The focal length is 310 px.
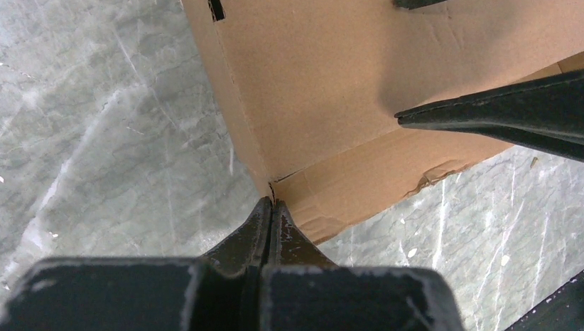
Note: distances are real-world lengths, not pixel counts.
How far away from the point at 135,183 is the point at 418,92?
14.5cm

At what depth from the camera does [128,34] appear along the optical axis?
5.78 inches

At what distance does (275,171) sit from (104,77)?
0.10 m

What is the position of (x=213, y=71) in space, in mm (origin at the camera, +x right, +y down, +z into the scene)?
(-37, -45, 146)

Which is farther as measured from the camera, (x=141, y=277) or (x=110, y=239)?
(x=110, y=239)

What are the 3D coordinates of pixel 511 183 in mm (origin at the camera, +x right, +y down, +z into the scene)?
(184, 15, 257)

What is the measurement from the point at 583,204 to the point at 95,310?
0.40 meters

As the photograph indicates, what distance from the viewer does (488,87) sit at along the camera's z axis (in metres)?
0.15

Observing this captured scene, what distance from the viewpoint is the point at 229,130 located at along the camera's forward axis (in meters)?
0.17

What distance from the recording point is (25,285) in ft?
0.10

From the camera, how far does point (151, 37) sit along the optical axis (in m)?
0.15

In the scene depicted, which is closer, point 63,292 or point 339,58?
point 63,292

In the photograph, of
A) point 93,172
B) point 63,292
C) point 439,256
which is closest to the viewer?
point 63,292

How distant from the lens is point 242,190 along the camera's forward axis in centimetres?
17.9

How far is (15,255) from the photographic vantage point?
0.14 meters

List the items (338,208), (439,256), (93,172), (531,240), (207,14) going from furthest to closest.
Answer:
1. (531,240)
2. (439,256)
3. (338,208)
4. (93,172)
5. (207,14)

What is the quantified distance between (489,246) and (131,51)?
0.977 ft

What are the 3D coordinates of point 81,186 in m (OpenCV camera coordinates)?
(-0.105, 0.011, 0.150)

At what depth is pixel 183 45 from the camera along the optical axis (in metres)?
0.16

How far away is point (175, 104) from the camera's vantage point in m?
0.16

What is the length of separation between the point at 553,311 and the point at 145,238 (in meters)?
0.39
